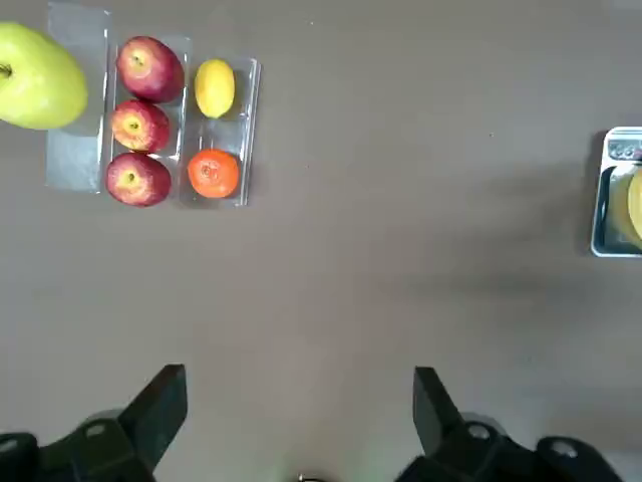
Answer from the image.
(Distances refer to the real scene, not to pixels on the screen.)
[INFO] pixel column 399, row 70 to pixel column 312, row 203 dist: 25.4 cm
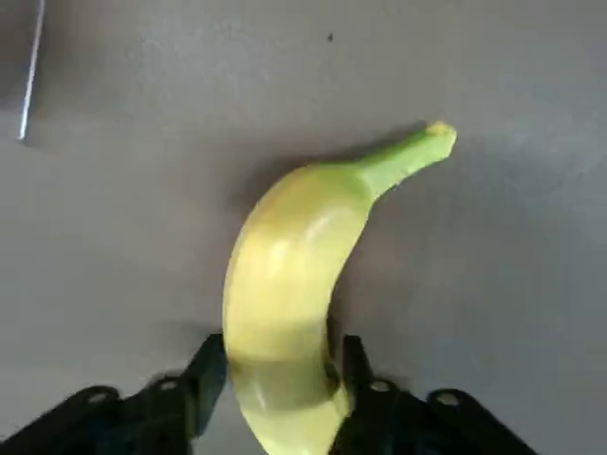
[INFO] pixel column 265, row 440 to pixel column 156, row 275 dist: 7.9 cm
